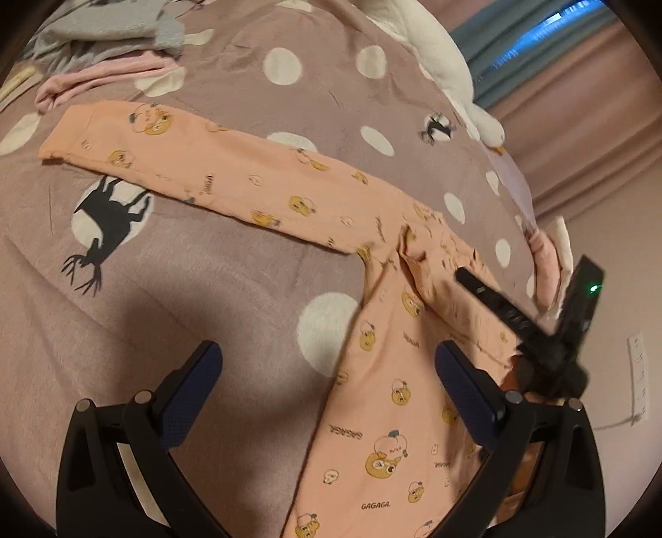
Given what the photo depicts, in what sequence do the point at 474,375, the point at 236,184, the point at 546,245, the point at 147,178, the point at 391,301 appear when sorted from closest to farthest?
the point at 474,375 → the point at 147,178 → the point at 236,184 → the point at 391,301 → the point at 546,245

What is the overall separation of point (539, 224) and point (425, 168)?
1374mm

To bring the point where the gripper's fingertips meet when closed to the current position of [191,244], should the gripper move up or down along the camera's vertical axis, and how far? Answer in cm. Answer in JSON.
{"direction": "up", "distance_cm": 5.2}

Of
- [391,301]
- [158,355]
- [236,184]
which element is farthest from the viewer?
[391,301]

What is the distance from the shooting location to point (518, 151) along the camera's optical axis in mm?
934

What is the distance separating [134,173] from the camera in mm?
137

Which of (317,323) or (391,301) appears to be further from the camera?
(391,301)

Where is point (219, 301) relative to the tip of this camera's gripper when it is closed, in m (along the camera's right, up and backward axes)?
(-0.070, 0.015, -0.018)

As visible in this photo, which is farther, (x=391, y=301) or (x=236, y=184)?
(x=391, y=301)

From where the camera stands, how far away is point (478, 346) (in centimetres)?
31.2

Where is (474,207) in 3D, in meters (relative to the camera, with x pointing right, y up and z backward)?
(0.304, 0.135, -0.468)

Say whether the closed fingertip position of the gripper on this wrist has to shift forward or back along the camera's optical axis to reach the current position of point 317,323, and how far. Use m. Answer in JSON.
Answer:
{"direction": "forward", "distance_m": 0.053}

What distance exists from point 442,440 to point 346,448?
13.1cm

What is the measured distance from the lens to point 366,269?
9.23 inches

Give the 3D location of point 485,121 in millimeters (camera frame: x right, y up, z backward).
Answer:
(562, 544, -678)

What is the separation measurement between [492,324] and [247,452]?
0.405 m

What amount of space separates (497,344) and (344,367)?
32.1cm

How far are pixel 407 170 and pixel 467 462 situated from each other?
43.4 cm

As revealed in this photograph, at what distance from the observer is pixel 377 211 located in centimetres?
28.1

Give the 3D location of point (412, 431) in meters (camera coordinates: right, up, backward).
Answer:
(0.075, -0.148, -0.192)

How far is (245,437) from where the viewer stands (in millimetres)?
123

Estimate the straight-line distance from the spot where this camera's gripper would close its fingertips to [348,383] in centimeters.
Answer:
6.8

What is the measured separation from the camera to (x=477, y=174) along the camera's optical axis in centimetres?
46.5

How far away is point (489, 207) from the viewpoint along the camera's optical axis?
485 millimetres

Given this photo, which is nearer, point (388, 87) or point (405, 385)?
point (405, 385)

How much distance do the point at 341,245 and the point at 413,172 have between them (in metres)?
0.249

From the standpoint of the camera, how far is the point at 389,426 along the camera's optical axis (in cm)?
18.1
